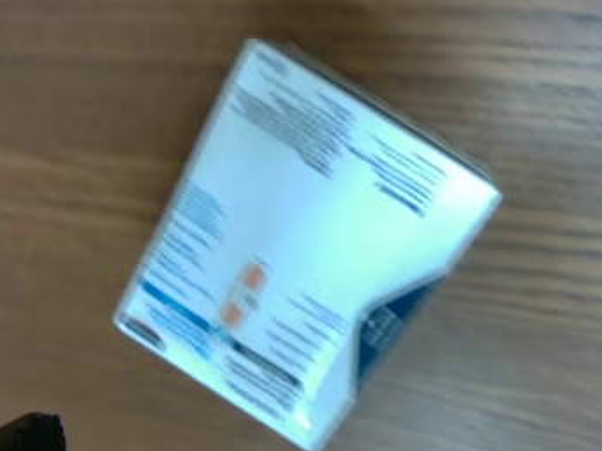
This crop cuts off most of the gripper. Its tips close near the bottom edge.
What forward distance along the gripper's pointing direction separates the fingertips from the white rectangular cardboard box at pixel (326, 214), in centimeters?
About 8.4 cm.
